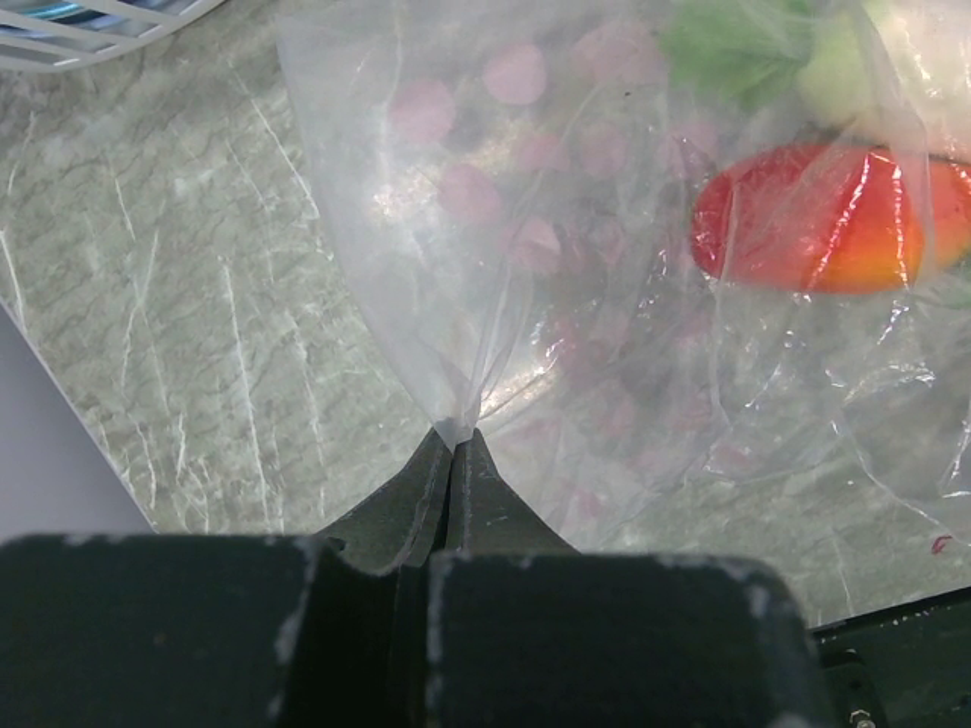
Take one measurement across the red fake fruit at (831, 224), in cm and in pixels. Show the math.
Actual size ≈ 6.1 cm
Opposite edges: (831, 146), (831, 291)
Size in pixels = 291 - 146 = 145 px
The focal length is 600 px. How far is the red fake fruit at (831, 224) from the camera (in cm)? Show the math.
Depth = focal length · actual size / size in pixels = 600 · 6.1 / 145 = 25.2 cm
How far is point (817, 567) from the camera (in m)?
0.316
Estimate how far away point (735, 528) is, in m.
0.315
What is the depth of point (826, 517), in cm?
30.7
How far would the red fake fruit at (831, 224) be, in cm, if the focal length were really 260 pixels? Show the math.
Depth = focal length · actual size / size in pixels = 260 · 6.1 / 145 = 10.9 cm
